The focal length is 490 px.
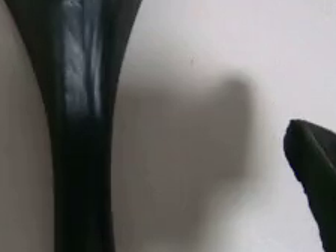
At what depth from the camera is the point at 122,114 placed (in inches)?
6.45

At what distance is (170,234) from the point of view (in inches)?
6.65

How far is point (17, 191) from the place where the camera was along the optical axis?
0.16 meters

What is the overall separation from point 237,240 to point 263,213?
13mm

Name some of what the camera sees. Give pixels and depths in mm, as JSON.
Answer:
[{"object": "spoon", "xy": [78, 176], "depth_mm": 141}]

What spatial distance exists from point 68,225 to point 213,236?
0.180ft

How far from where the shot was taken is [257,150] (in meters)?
0.17

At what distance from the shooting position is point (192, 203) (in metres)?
0.17

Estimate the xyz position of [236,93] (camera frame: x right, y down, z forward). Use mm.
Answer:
(21, -10, 169)

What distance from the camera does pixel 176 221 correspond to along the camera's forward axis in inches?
6.67

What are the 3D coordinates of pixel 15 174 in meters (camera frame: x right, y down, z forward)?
(-0.050, 0.016, 0.156)

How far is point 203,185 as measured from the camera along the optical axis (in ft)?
0.56

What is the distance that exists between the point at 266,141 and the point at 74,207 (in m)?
0.07

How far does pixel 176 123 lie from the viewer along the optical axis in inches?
6.54

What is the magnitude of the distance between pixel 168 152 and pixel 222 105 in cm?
2.3
